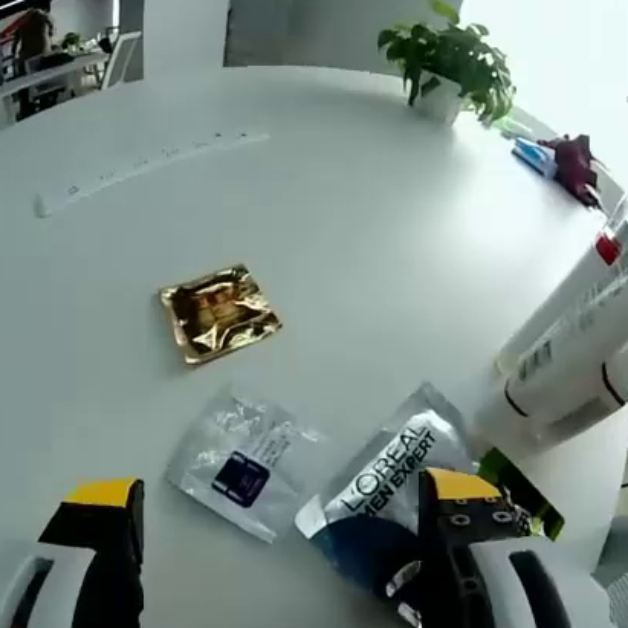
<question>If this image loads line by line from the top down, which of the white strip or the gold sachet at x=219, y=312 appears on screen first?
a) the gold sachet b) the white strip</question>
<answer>b)</answer>
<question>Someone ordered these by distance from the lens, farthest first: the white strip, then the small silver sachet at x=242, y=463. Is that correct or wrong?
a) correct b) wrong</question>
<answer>a)</answer>
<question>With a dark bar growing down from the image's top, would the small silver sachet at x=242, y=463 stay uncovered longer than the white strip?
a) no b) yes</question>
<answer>b)</answer>
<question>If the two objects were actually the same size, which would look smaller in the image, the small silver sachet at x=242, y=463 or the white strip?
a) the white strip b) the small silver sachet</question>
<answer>a)</answer>
